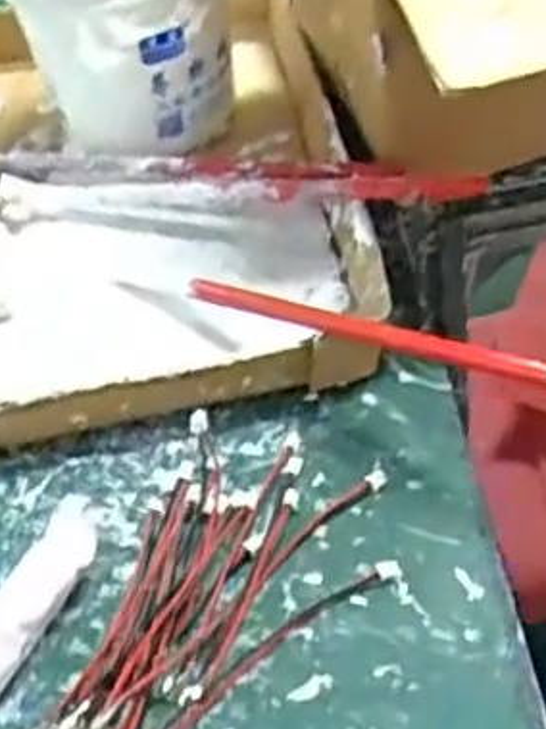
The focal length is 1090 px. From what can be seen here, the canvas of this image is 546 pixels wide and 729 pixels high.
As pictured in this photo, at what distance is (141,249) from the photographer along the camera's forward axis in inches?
23.35

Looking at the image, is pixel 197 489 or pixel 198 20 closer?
pixel 197 489

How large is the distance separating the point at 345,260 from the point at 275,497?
0.15 meters

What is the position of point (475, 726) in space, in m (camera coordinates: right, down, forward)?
(0.079, 0.142, 0.412)

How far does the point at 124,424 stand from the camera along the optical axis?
52.5 centimetres

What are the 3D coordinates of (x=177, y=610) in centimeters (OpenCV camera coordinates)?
(-3.9, 10.1, 44.4)

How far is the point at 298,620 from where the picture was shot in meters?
0.45

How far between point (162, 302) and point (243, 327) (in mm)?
58

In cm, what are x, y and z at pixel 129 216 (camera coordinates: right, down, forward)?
(-7.8, -8.1, 61.5)

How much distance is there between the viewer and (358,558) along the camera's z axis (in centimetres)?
46.3

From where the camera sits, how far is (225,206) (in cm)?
59.3

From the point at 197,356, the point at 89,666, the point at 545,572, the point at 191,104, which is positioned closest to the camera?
the point at 89,666

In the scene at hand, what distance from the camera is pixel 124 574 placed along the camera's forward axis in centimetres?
47.5

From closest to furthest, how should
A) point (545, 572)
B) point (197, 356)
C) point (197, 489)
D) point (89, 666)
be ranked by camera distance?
point (89, 666), point (197, 489), point (197, 356), point (545, 572)

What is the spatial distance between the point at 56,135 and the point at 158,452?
0.26 metres

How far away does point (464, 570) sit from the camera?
0.45m

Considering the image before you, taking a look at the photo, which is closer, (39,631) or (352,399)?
(39,631)

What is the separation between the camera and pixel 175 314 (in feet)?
1.86

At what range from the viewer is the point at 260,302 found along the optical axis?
1.707 ft

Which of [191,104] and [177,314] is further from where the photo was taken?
[191,104]

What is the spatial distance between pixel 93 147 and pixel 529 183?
0.844 feet

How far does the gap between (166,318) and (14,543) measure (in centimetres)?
14.1

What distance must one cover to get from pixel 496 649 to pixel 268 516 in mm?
116
